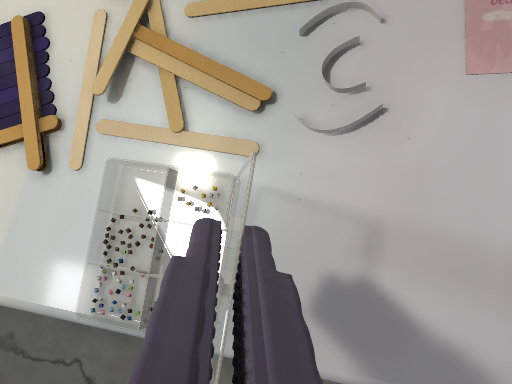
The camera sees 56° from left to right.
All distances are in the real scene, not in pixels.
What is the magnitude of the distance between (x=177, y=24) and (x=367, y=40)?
0.410ft

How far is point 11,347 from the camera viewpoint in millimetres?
1143

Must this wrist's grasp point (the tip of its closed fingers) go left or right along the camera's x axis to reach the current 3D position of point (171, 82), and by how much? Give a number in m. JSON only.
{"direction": "left", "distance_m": 0.043}

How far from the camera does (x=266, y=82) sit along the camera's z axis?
301 millimetres

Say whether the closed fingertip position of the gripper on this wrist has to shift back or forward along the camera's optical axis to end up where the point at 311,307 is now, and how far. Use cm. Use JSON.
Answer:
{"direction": "forward", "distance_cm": 7.0}

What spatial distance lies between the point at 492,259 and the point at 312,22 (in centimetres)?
17.2

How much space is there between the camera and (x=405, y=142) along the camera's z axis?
277 mm

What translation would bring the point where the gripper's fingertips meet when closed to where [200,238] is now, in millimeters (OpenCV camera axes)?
(-8, -7, -29)

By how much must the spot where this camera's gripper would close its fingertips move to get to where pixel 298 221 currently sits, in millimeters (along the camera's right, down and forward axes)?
(37, -7, 78)

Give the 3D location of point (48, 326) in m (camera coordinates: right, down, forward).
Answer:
(-0.486, 0.315, 1.129)

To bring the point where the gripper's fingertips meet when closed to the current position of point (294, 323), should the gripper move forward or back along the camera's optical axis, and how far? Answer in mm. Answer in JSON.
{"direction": "back", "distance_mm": 77}

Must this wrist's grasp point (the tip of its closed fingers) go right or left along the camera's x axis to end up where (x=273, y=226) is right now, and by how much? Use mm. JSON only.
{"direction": "right", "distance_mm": 23}

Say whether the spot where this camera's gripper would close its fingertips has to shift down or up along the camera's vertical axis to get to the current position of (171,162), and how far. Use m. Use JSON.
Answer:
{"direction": "up", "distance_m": 0.043}

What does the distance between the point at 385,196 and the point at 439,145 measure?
4.2 centimetres

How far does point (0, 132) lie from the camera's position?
0.334 metres

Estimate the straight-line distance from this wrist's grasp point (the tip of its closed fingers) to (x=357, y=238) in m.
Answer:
0.098

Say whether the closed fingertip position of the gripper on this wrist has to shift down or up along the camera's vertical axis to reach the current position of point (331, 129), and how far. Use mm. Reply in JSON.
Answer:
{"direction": "up", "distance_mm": 60}

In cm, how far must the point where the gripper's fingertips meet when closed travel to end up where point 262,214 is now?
8.6

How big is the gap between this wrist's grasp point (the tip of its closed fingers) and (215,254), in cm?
4.0

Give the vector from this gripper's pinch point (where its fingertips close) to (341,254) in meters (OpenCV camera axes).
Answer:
(0.061, 0.012, 0.070)
